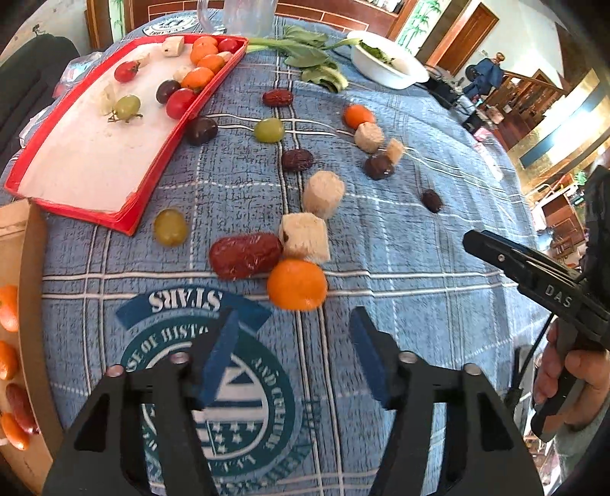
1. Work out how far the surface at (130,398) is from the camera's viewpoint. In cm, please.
about 5.2 centimetres
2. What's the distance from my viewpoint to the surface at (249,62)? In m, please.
about 0.240 metres
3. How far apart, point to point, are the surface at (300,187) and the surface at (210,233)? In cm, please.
about 8.0 centimetres
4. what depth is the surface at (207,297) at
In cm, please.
about 14.1 centimetres
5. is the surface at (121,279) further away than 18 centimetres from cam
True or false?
false
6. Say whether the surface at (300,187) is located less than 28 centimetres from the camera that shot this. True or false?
true
